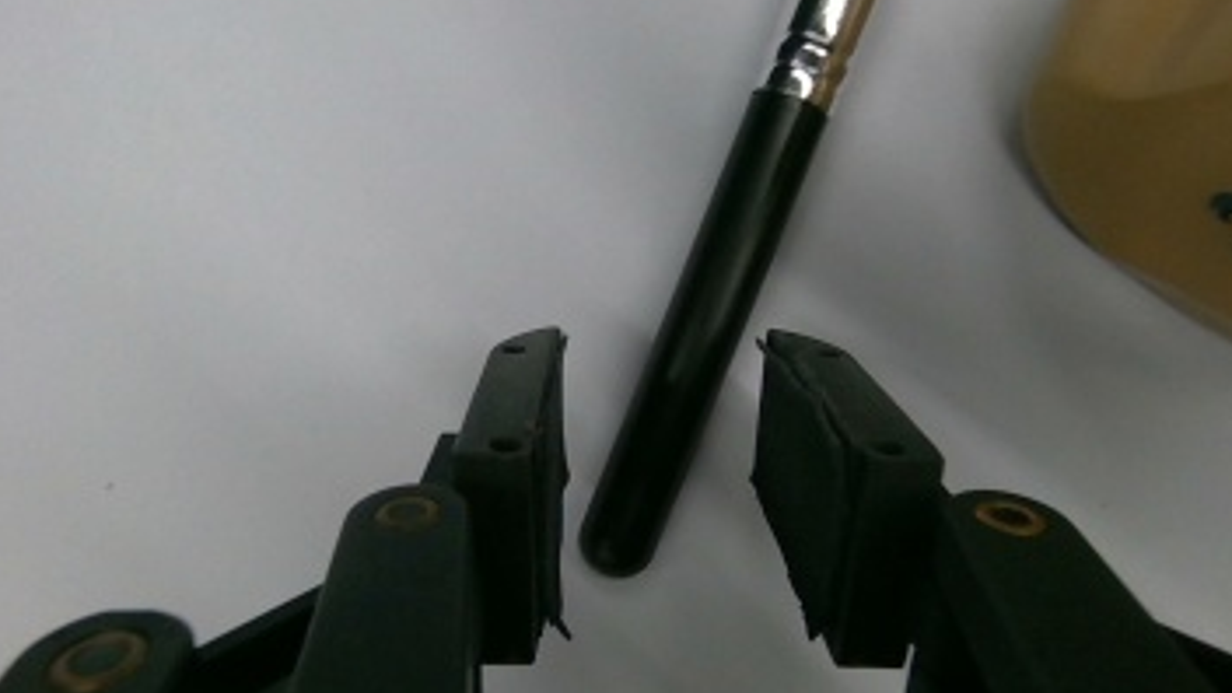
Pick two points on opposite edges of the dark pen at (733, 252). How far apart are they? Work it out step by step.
Actual size ~ 1.1 cm
Edge pixels: (698, 239), (767, 266)
Size in pixels = sqrt((767 - 698)**2 + (266 - 239)**2) = 74 px
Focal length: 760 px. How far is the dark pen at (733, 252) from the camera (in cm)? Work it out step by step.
Depth = focal length * actual size / size in pixels = 760 * 1.1 / 74 = 11.3 cm
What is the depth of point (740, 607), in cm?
12.0
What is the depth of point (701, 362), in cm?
10.9
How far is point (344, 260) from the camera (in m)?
0.122
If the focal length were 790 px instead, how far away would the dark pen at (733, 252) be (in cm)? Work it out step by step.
Depth = focal length * actual size / size in pixels = 790 * 1.1 / 74 = 11.7 cm
